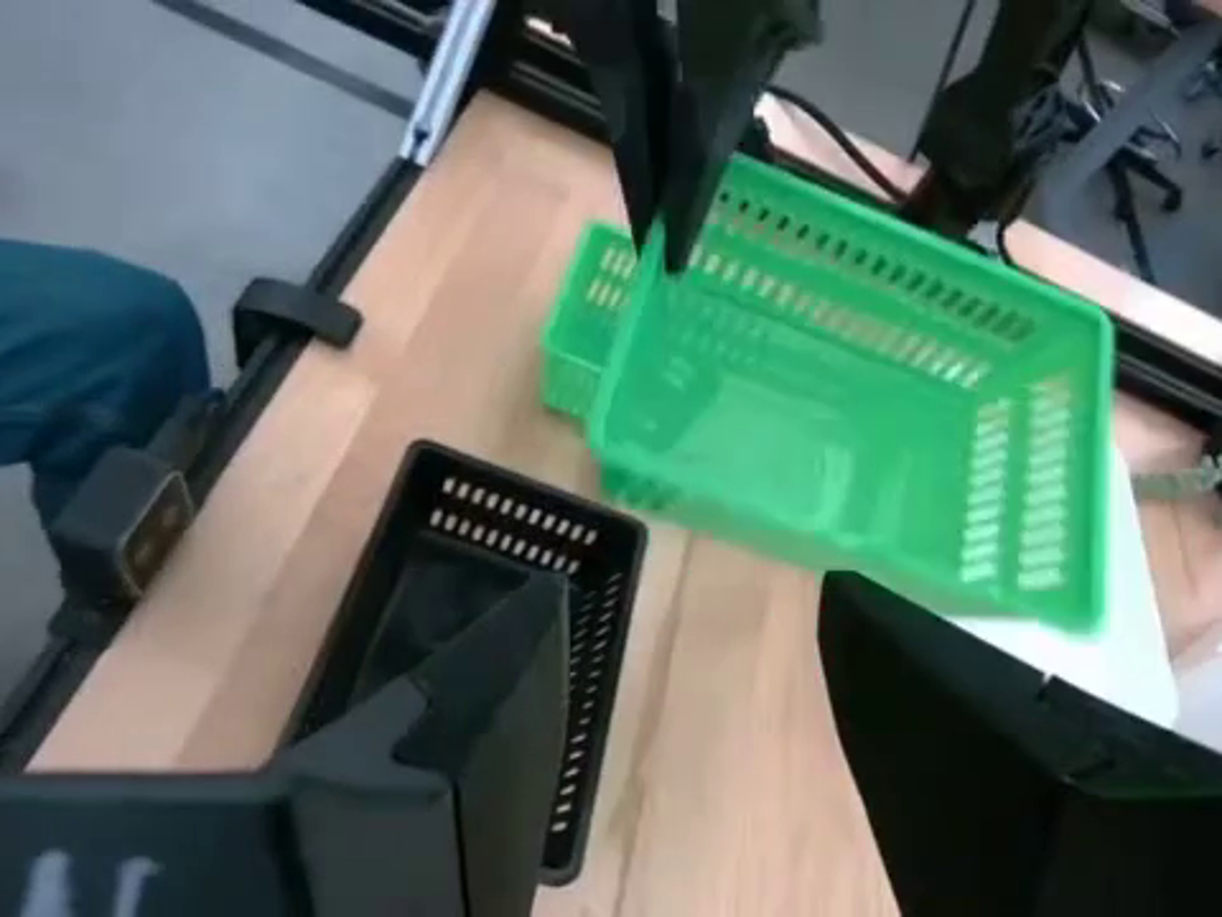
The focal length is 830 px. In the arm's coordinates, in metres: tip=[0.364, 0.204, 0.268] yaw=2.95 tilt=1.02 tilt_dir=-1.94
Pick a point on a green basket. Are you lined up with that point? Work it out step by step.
Green basket: at (856, 383)
Where the gripper would land if it went straight down: (447, 905)
Offset right in the picture ≈ 0.116 m
Offset up in the picture ≈ 0.159 m
Picture right, in the arm's axes = (cos(yaw), sin(yaw)) = (cos(2.95), sin(2.95)) = (-0.982, 0.190)
Picture up, in the arm's axes = (-sin(yaw), cos(yaw)) = (-0.190, -0.982)
Move = offset right × picture right + offset up × picture up = 0.116 × (-0.982, 0.190) + 0.159 × (-0.190, -0.982) = (-0.144, -0.134) m
Goal = tip + move = (0.364, 0.204) + (-0.144, -0.134) = (0.220, 0.070) m
Length of the move = √((-0.144)² + (-0.134)²) = 0.197 m
Lined up (within 0.02 m)? 0.197 ≥ 0.02, so no
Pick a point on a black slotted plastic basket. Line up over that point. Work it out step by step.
Black slotted plastic basket: at (484, 523)
Where the gripper would land if it went straight down: (447, 905)
Offset right in the picture ≈ -0.004 m
Offset up in the picture ≈ 0.153 m
Picture right, in the arm's axes = (cos(yaw), sin(yaw)) = (cos(2.95), sin(2.95)) = (-0.982, 0.190)
Picture up, in the arm's axes = (-sin(yaw), cos(yaw)) = (-0.190, -0.982)
Move = offset right × picture right + offset up × picture up = -0.004 × (-0.982, 0.190) + 0.153 × (-0.190, -0.982) = (-0.025, -0.151) m
Goal = tip + move = (0.364, 0.204) + (-0.025, -0.151) = (0.339, 0.053) m
Length of the move = √((-0.025)² + (-0.151)²) = 0.153 m
Lined up before the move (within 0.02 m)? 0.153 ≥ 0.02, so no
